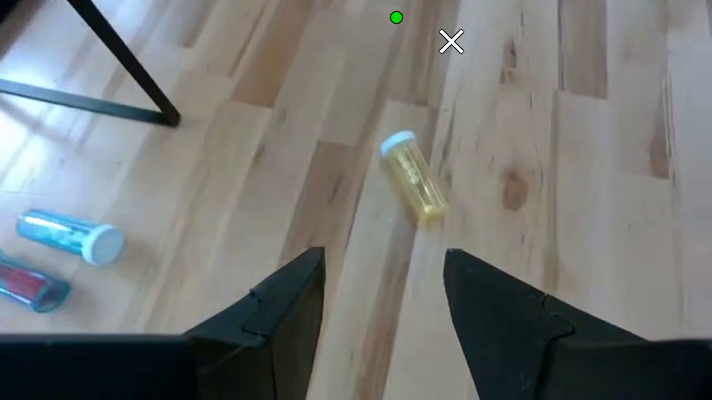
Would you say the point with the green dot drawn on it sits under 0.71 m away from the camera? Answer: yes
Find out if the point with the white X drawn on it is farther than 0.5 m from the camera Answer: no
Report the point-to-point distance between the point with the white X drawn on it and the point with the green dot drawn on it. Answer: 0.054 m
